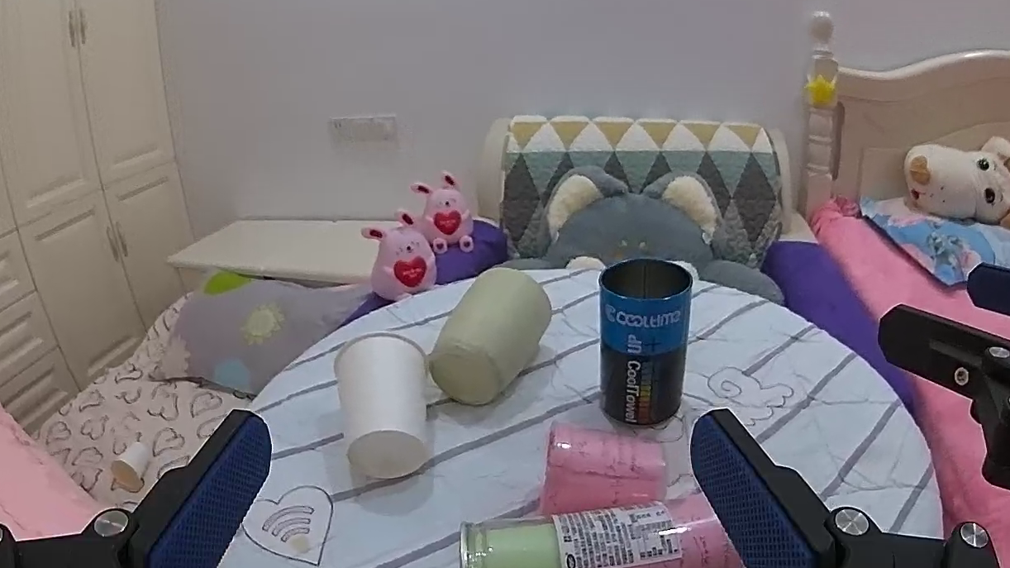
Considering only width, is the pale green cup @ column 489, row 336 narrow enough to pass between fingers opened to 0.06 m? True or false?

False

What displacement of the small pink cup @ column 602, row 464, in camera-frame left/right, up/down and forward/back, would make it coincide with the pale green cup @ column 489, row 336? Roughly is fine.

Left by 0.06 m, up by 0.05 m, forward by 0.13 m

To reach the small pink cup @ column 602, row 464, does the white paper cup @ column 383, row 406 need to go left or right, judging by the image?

Right

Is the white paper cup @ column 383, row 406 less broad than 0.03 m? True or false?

False

